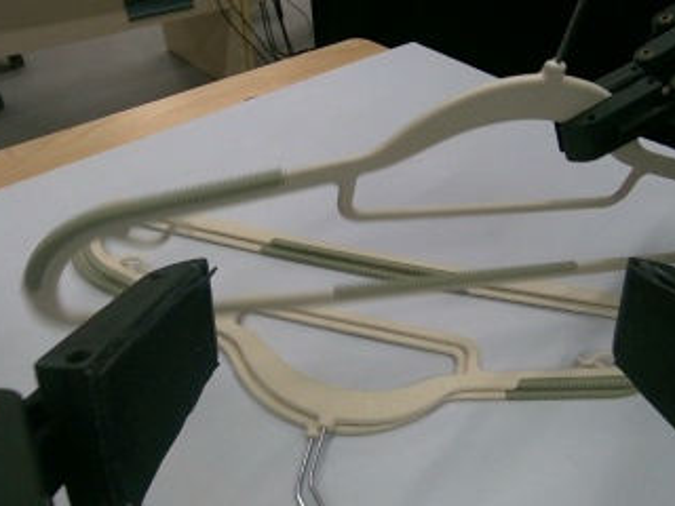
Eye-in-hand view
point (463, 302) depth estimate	31 cm
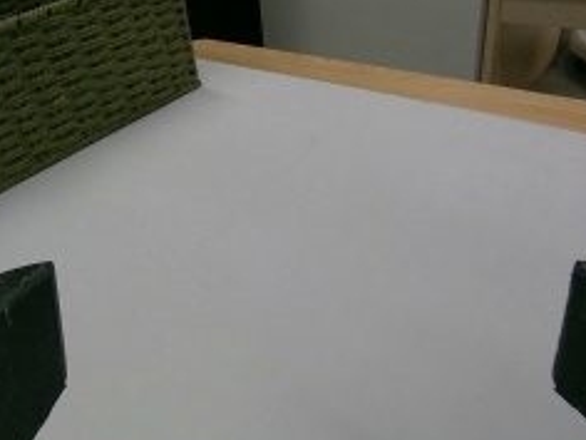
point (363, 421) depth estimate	23 cm
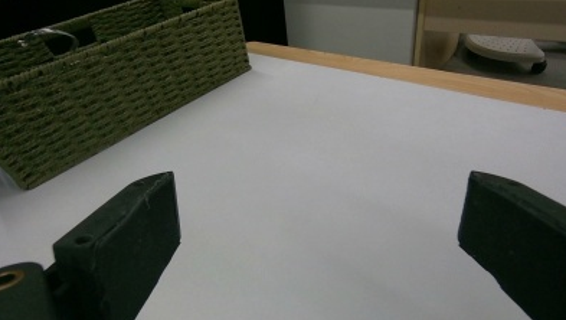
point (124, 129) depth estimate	43 cm
